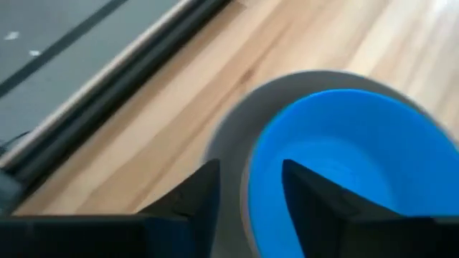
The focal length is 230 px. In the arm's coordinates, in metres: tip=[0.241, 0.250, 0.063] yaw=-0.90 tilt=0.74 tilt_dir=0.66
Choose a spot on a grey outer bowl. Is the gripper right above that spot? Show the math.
Grey outer bowl: at (242, 124)
Spot straight below the gripper: (252, 171)
Offset right in the image ≈ -0.004 m
Offset up in the image ≈ 0.030 m
Image right, in the arm's axes = (cos(yaw), sin(yaw)) = (cos(-0.90), sin(-0.90)) = (0.622, -0.783)
Image up, in the arm's axes = (-sin(yaw), cos(yaw)) = (0.783, 0.622)
Move = offset right × image right + offset up × image up = -0.004 × (0.622, -0.783) + 0.030 × (0.783, 0.622) = (0.021, 0.022) m
New position = tip + move = (0.241, 0.250) + (0.021, 0.022) = (0.262, 0.272) m
Length of the move = √(0.021² + 0.022²) = 0.030 m
Lined up (within 0.02 m)? 0.030 ≥ 0.02, so no
